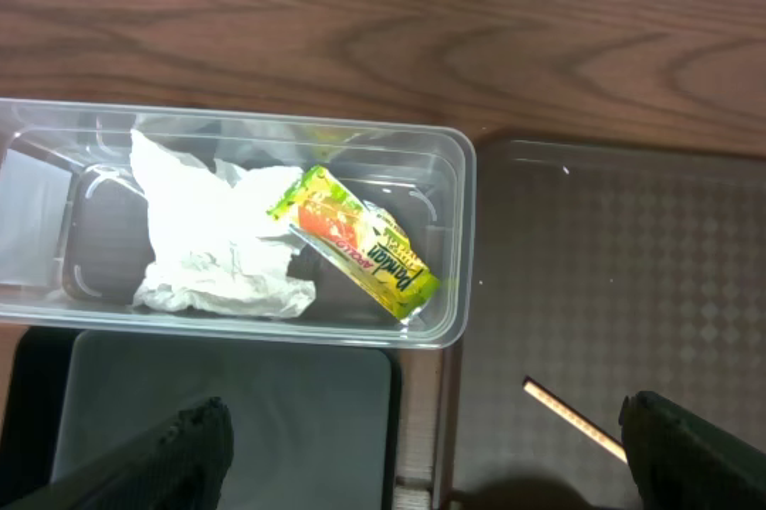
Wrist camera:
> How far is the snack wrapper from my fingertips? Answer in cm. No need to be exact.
27
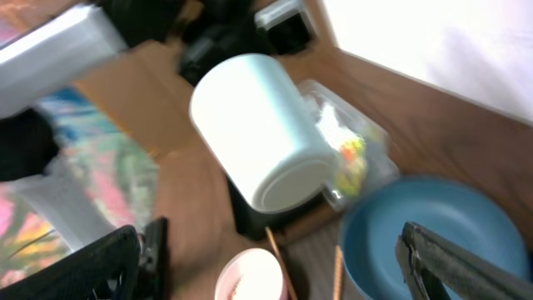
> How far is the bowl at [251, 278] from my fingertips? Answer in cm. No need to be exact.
41
